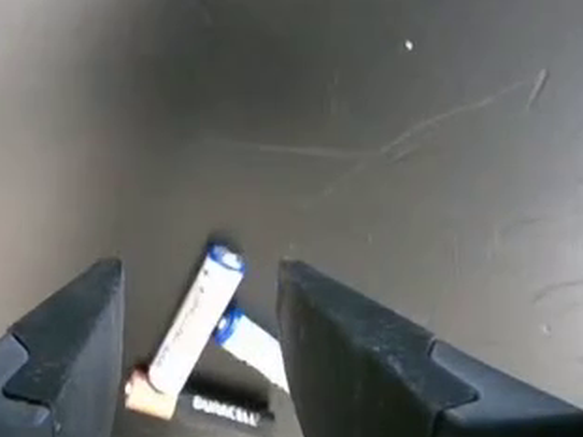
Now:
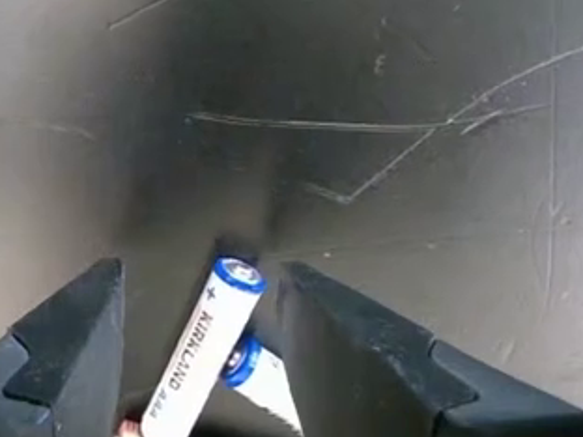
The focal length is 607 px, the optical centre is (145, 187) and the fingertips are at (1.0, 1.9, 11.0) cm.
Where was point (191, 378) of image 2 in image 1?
[189, 336]
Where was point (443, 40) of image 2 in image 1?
[376, 91]
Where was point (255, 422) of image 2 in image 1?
[236, 372]
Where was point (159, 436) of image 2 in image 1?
[163, 381]
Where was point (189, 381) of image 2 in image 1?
[187, 339]
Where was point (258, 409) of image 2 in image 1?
[239, 362]
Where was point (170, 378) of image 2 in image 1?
[173, 336]
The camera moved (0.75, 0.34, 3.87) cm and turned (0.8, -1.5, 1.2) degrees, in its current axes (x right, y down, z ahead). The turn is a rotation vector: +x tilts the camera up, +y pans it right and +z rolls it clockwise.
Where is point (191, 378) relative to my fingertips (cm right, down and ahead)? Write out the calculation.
Match in image 1: (189, 336)
Lens distortion: small
Without the rotation = (189, 336) rotated by (-0.8, 1.5, -1.2) degrees = (208, 344)
Disparity in y = 344 - 378 = -34 px
Pixels from centre = 344 - 187 = 157 px
Depth = (focal length * move down - pixels from centre * move ahead) / disparity = (607 * 0.34 - 157 * 3.87) / (-34) = (206.38 - 607.59) / (-34) = -401.21 / (-34) = 11.8 cm
Right of the camera = (x - centre x) * depth / focal length = (191 - 145) * 11.8 / 607 = 0.9 cm
Down from the camera = (y - centre y) * depth / focal length = (378 - 187) * 11.8 / 607 = 3.7 cm
From the fingertips = (right, down, depth) - fingertips = (0.9, 3.7, 11.8) - (1.0, 1.9, 11.0) = (-0.1, 1.8, 0.8) cm
Would the fingertips close on that exact spot? no
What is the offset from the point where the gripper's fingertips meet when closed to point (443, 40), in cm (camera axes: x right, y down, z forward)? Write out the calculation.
Match in image 1: (376, 91)
Lens distortion: small
Without the rotation = (376, 91) rotated by (-0.8, 1.5, -1.2) degrees = (392, 94)
Disparity in y = 94 - 40 = 54 px
Pixels from centre = 94 - 187 = -93 px
Depth = (focal length * move down - pixels from centre * move ahead) / disparity = (607 * 0.34 - (-93) * 3.87) / 54 = (206.38 - (-359.91)) / 54 = 566.29 / 54 = 10.5 cm
Right of the camera = (x - centre x) * depth / focal length = (443 - 145) * 10.5 / 607 = 5.2 cm
Down from the camera = (y - centre y) * depth / focal length = (40 - 187) * 10.5 / 607 = -2.5 cm
From the fingertips = (right, down, depth) - fingertips = (5.2, -2.5, 10.5) - (1.0, 1.9, 11.0) = (4.2, -4.4, -0.5) cm
Would the fingertips close on that exact spot? no
